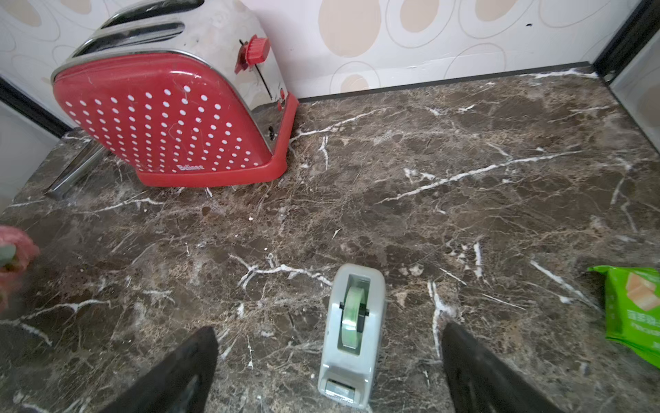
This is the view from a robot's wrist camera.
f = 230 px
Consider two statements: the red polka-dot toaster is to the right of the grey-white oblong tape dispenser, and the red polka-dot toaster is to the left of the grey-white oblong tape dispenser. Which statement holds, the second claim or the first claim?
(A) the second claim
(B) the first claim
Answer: (A)
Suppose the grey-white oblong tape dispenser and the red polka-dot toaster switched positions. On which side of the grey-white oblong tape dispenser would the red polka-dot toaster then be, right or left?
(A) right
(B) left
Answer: (A)
